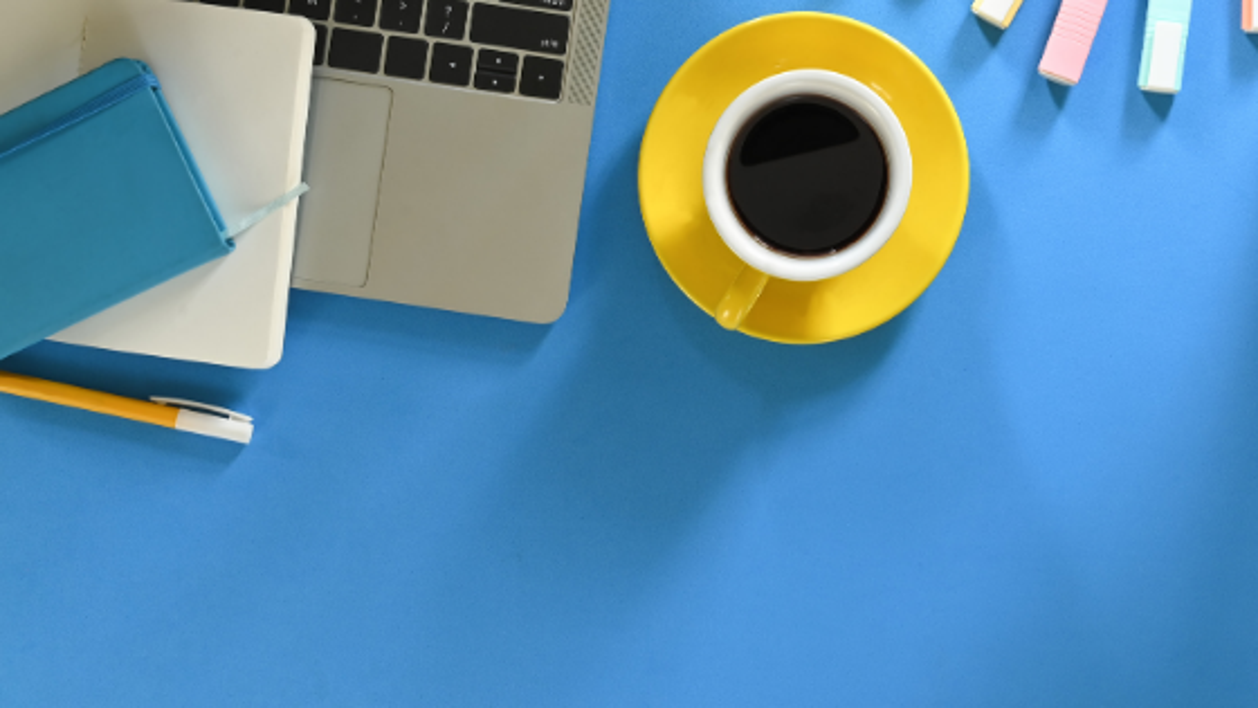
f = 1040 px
[request] What depth would a depth sensor at the camera report for the yellow saucer at [690, 144]?
1. 0.439 meters
2. 2.316 meters
3. 1.330 meters
4. 0.764 meters
[reply] 1. 0.439 meters
[request] would the yellow saucer at [690, 144] be more than 0.062 meters across
1. No
2. Yes
[reply] 2. Yes
[request] How wide is the white coffee cup at [758, 248], for grasping purposes?
1. 0.036 meters
2. 0.017 meters
3. 0.078 meters
[reply] 3. 0.078 meters
[request] I'd like the distance from the camera to the white coffee cup at [758, 248].
1. 0.401 meters
2. 0.657 meters
[reply] 1. 0.401 meters
[request] So how far away from us is the laptop trackpad at [342, 180] in this picture?
1. 0.297 meters
2. 0.454 meters
3. 0.194 meters
4. 0.126 meters
[reply] 2. 0.454 meters
